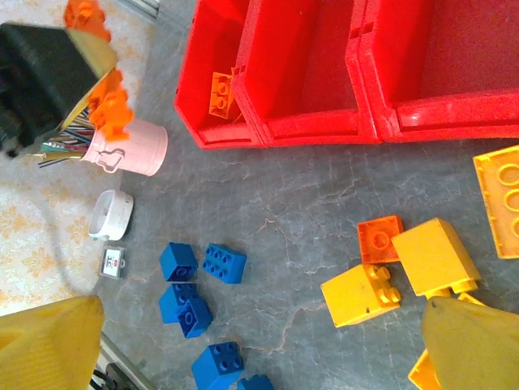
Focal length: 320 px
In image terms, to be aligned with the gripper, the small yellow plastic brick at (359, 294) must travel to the left.
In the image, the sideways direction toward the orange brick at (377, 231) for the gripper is right.
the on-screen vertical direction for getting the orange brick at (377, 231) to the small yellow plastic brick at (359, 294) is down
